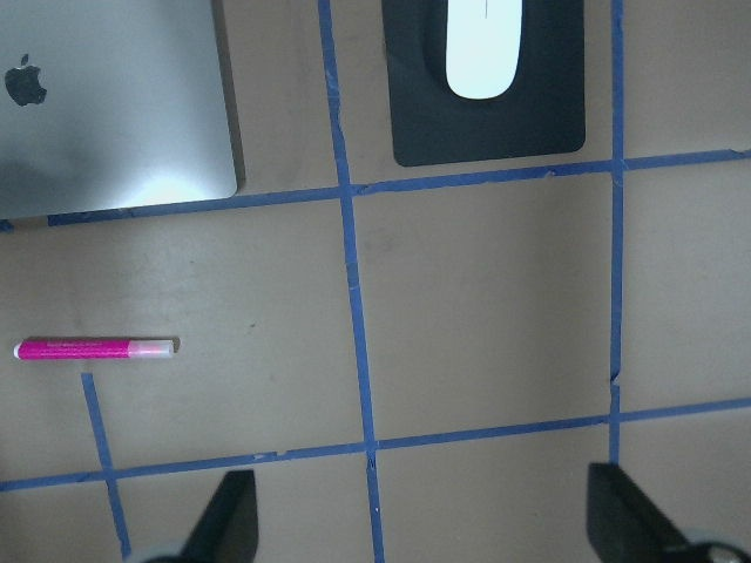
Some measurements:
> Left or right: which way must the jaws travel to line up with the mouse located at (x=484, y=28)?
right
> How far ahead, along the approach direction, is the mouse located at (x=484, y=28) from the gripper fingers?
11.3 in
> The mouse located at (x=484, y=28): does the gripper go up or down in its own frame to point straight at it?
up
